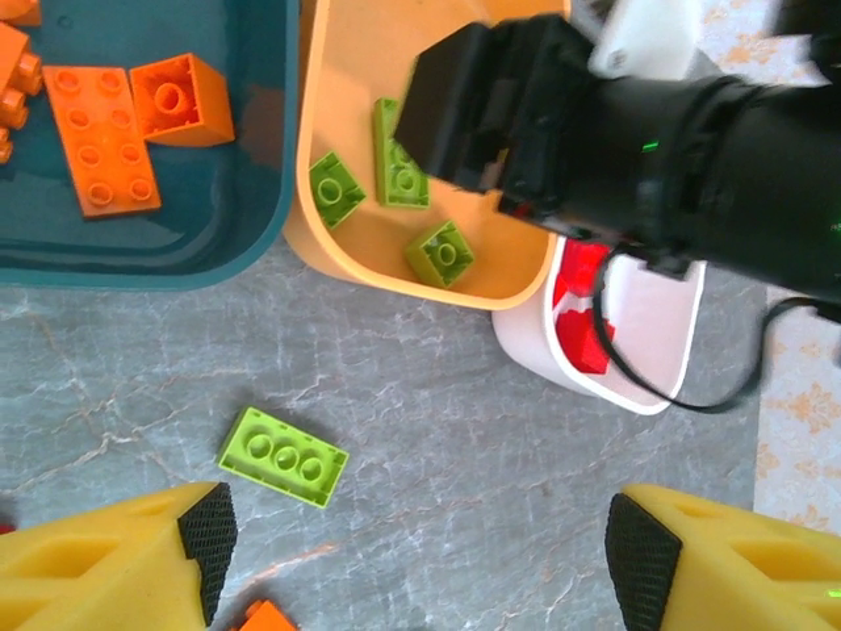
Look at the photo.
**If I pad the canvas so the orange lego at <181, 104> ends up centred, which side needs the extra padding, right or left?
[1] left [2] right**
1

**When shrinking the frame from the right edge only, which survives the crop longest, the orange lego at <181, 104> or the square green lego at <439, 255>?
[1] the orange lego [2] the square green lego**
1

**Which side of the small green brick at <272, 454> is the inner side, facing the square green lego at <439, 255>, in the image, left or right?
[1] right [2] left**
1

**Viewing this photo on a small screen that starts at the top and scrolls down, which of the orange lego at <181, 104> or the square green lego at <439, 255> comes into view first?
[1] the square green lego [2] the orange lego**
2

